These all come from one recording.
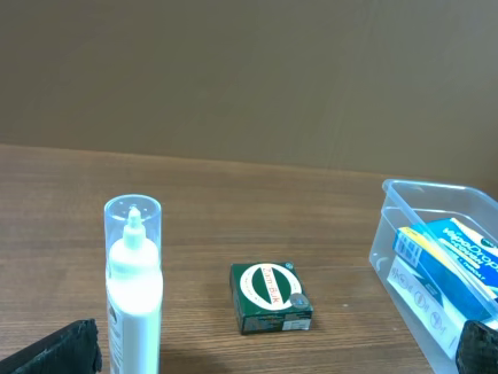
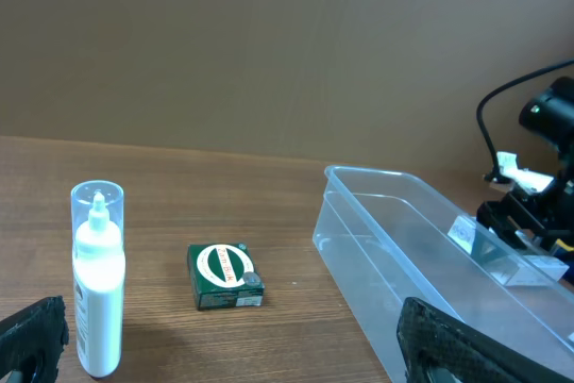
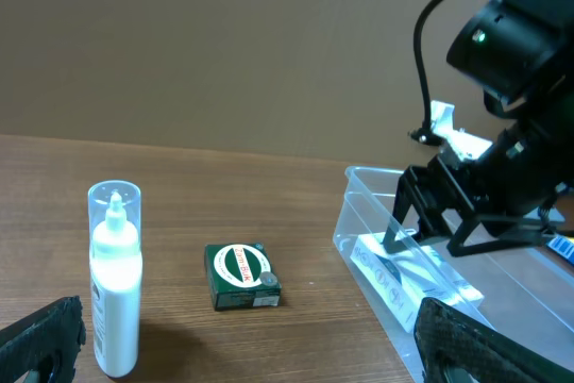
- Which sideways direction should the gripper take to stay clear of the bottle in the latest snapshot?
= right
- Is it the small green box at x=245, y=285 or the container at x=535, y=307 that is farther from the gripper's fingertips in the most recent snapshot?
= container
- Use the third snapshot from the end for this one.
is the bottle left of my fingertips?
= Yes.
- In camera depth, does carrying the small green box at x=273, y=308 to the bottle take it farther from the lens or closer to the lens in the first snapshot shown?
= closer
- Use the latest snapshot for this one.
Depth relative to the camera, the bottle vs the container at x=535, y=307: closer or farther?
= closer
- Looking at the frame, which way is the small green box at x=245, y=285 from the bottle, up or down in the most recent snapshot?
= down
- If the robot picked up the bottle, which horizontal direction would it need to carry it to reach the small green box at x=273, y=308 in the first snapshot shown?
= right
